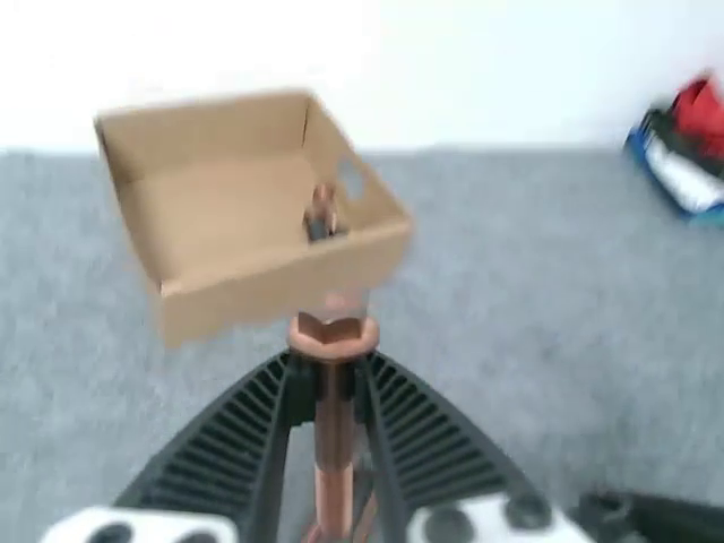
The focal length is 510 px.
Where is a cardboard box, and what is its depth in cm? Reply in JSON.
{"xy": [215, 178], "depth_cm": 47.3}
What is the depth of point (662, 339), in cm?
45.8
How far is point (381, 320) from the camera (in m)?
0.41
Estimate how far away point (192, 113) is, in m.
0.43
